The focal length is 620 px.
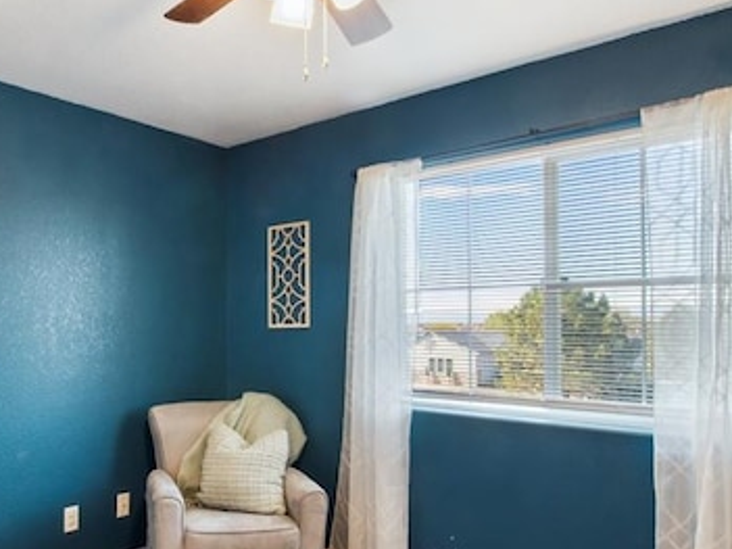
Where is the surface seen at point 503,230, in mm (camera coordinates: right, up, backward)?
(581, 181, -2883)

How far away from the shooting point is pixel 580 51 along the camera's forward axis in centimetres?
272

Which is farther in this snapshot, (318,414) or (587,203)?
(318,414)

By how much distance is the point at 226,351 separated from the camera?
370cm

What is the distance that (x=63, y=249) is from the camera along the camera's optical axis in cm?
283

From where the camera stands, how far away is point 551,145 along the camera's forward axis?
9.11 feet

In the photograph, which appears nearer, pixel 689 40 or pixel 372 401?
pixel 689 40

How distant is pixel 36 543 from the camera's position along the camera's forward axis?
260 centimetres

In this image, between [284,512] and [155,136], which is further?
[155,136]

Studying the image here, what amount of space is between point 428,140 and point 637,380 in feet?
4.50

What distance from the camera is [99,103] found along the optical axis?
2.95 m

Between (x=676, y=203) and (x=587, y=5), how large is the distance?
760 millimetres

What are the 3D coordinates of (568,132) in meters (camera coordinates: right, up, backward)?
(0.79, 0.56, -2.72)

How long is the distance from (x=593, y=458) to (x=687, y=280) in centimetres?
75

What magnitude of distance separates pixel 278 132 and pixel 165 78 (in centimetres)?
94

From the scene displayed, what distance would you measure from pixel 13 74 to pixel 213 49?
92 centimetres

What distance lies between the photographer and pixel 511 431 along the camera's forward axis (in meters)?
2.72

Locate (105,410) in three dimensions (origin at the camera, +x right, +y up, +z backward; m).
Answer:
(-1.34, -0.69, -2.96)

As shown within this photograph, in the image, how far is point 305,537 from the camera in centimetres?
255

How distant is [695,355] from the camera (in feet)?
7.68

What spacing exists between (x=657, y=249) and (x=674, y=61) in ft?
2.24
